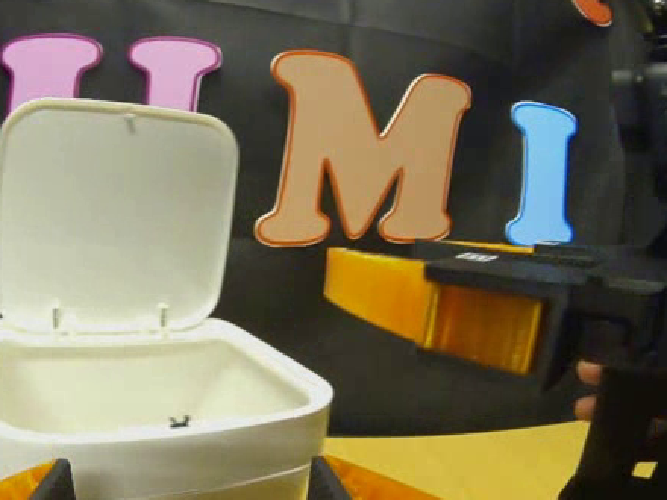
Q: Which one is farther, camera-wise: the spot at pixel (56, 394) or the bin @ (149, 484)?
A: the spot at pixel (56, 394)
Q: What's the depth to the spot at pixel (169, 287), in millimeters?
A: 356mm
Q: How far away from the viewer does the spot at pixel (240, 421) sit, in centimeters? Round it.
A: 21cm
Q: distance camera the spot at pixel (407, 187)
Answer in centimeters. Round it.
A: 70cm
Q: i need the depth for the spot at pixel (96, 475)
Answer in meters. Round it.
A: 0.16m
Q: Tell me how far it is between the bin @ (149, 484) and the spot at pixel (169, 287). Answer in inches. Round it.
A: 8in
